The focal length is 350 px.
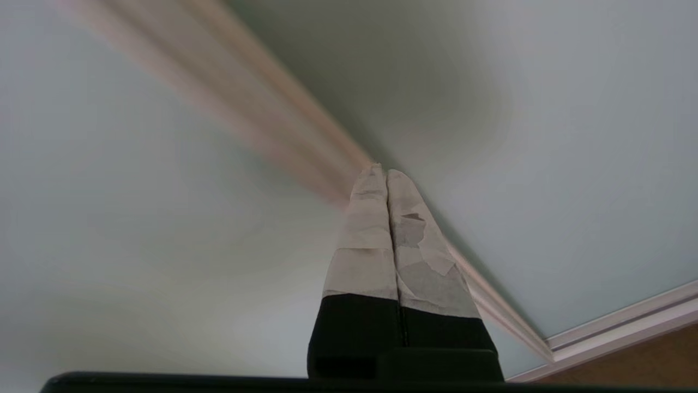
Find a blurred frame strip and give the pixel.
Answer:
(262,93)

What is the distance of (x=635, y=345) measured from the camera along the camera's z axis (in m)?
0.716

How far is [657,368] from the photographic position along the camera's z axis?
71.7 centimetres

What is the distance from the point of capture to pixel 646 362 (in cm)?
72.7
